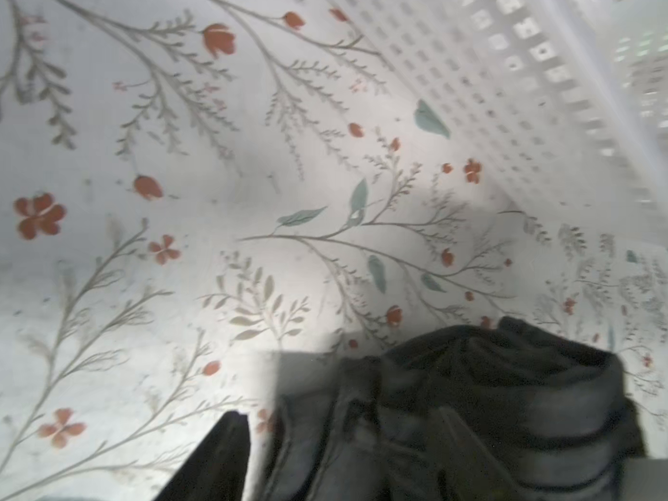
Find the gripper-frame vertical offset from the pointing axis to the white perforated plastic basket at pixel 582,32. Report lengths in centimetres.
The gripper's vertical error to the white perforated plastic basket at pixel 582,32, expressed in its own frame, is 9.8 cm up.
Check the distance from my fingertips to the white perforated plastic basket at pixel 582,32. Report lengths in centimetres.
The separation between the fingertips and the white perforated plastic basket at pixel 582,32 measures 14.0 cm.
